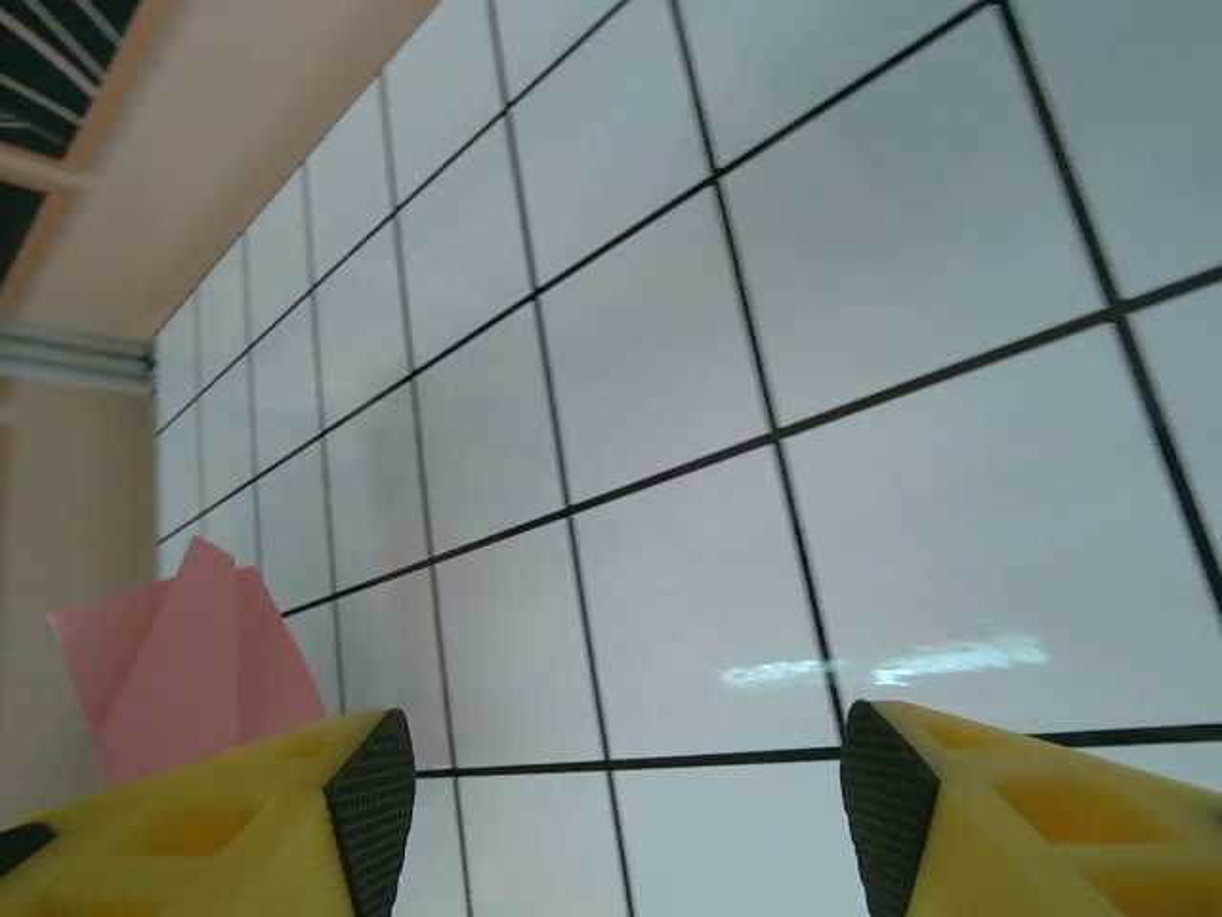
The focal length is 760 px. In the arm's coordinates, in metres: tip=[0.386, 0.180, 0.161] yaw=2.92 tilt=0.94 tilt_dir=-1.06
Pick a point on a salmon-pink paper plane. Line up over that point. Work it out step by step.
Salmon-pink paper plane: at (188, 669)
Going straight down, the gripper lands at: (1004, 663)
Offset right in the image ~ -0.264 m
Offset up in the image ~ -0.005 m
Image right, in the arm's axes = (cos(yaw), sin(yaw)) = (cos(2.92), sin(2.92)) = (-0.976, 0.220)
Image up, in the arm's axes = (-sin(yaw), cos(yaw)) = (-0.220, -0.976)
Move = offset right * image right + offset up * image up = -0.264 * (-0.976, 0.220) + (-0.005) * (-0.220, -0.976) = (0.259, -0.053) m
New position = tip + move = (0.386, 0.180) + (0.259, -0.053) = (0.645, 0.127) m
Distance to move = sqrt(0.259**2 + (-0.053)**2) = 0.264 m
Lined up already (within 0.02 m)? 0.264 >= 0.02, so no
